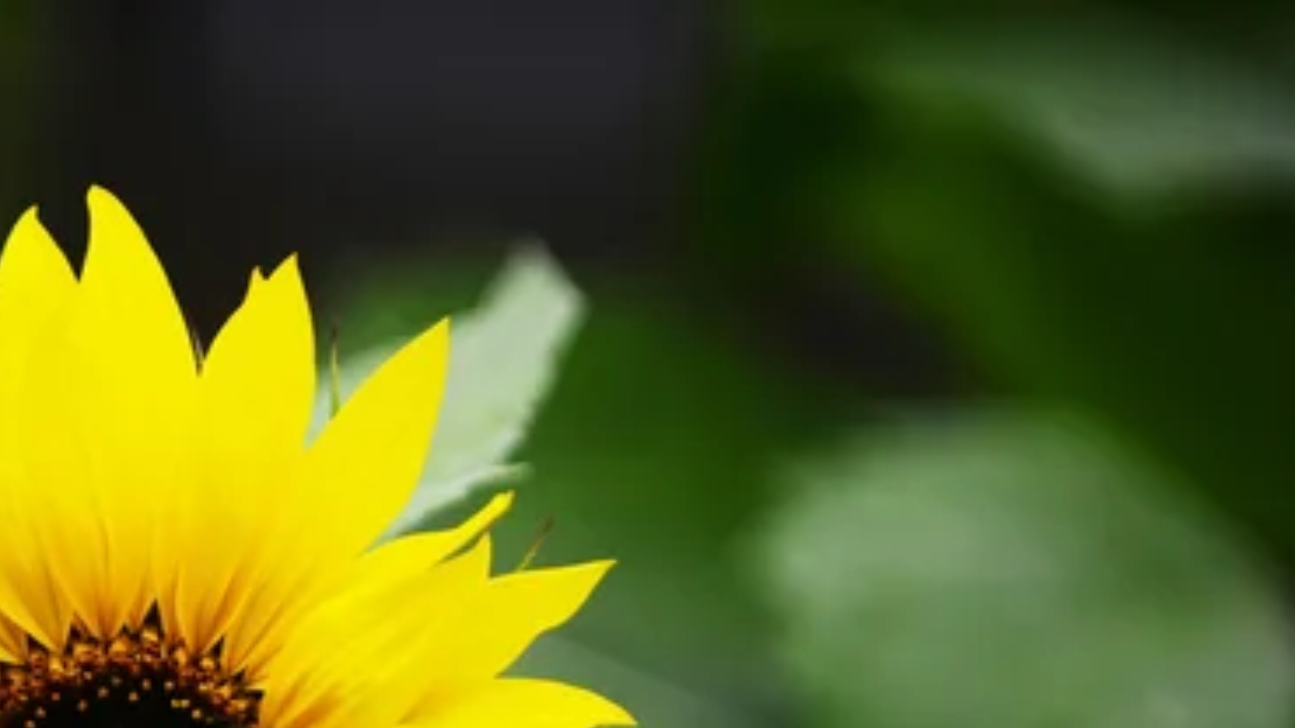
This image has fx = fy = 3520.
<question>What's the span of the bright yellow ray petal located at (x=127, y=404) along its longest direction? Use a full sentence.</question>
<answer>Tip to tip, the bright yellow ray petal located at (x=127, y=404) measures about 0.053 m.</answer>
<question>open gripper how much for the bright yellow ray petal located at (x=127, y=404)? Use a full sentence.</question>
<answer>The physical width of the bright yellow ray petal located at (x=127, y=404) comes out to 0.015 m.</answer>
